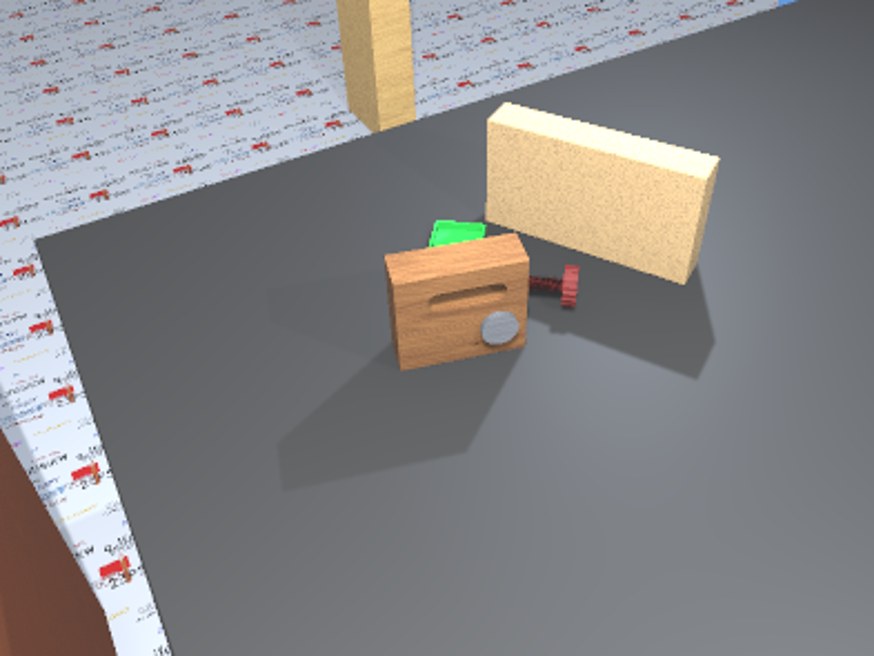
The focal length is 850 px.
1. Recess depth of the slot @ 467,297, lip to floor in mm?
10
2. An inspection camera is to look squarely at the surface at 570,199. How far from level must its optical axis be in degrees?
0
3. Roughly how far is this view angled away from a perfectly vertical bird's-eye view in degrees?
46
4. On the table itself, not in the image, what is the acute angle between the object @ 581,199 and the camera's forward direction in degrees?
57
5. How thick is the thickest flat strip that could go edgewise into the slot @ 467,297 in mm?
18
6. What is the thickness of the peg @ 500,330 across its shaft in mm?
32
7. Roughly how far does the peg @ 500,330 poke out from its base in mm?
6
